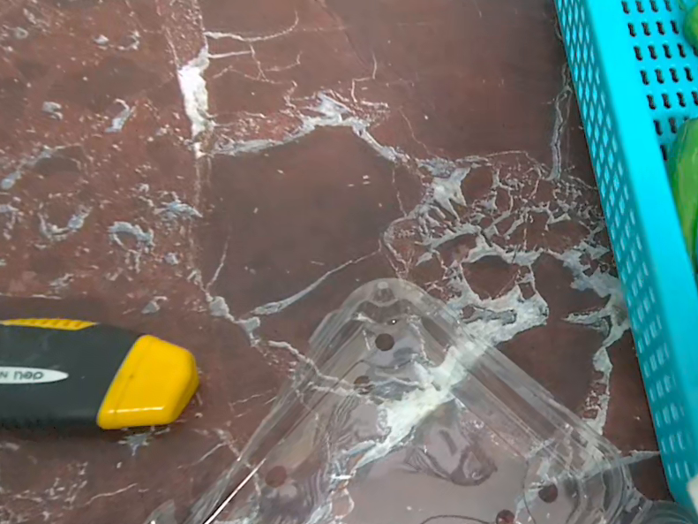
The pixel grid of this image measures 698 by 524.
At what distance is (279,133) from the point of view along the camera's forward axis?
0.29 m

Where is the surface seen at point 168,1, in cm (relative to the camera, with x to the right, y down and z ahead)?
(-8.0, -11.3, 31.3)

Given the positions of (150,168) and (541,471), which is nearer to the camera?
(541,471)

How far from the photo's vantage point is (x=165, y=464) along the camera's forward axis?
0.771ft

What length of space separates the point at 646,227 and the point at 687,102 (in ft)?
0.52

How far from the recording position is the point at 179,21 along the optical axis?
309 millimetres

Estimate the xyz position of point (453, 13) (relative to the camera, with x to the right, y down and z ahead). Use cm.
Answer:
(5.9, -12.5, 32.9)

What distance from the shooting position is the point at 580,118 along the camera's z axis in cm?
31.0

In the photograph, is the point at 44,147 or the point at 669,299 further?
the point at 44,147

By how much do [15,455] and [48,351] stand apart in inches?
1.55

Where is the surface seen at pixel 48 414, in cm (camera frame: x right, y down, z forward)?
(-9.8, 4.9, 22.1)

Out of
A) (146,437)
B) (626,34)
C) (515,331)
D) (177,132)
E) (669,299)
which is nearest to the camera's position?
(669,299)

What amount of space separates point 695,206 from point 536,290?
9.3 cm

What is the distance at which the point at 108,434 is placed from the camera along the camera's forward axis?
23.9 centimetres

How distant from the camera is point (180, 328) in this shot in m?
0.26

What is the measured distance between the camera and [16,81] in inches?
11.41

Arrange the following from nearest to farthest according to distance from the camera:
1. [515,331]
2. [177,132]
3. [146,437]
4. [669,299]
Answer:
1. [669,299]
2. [146,437]
3. [515,331]
4. [177,132]

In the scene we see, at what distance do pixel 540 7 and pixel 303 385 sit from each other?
0.24 m

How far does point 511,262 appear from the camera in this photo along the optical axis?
0.28m

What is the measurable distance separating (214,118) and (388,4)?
0.11m

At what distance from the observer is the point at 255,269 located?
266 millimetres

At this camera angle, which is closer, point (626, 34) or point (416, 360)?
point (626, 34)

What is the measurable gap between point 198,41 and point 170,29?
0.043ft
